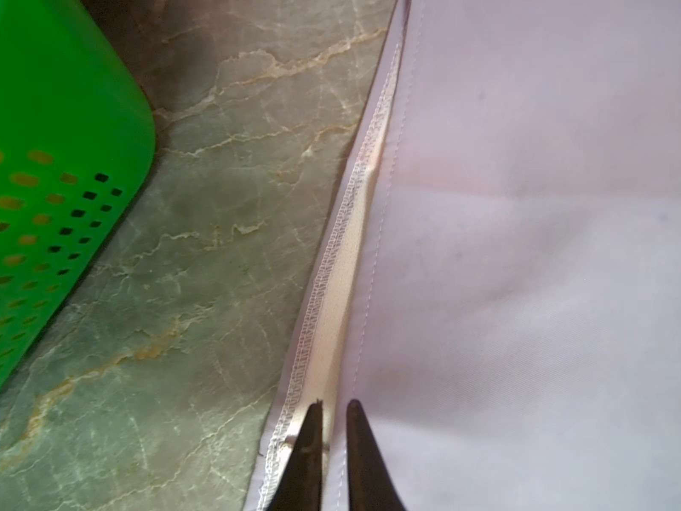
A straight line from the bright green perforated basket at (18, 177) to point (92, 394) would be 100 millimetres long.
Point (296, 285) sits 129 millimetres from the camera.
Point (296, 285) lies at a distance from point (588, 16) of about 160 millimetres.
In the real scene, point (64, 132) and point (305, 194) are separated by 82 millimetres, point to point.
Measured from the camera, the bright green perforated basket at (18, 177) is 76 millimetres away.
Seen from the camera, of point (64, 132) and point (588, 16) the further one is point (588, 16).
